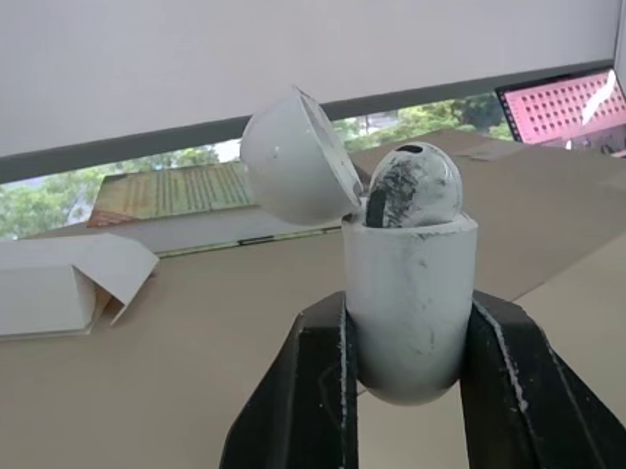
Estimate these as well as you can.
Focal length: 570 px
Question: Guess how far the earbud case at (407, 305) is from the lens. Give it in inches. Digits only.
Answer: 2.9

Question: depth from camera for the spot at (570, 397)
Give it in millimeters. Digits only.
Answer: 61

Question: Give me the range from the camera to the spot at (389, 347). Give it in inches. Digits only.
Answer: 3.1

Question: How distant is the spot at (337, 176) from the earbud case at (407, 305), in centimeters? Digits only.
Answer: 2.0

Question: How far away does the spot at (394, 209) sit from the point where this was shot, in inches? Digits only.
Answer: 3.1

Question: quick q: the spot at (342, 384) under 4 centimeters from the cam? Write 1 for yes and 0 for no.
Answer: 0

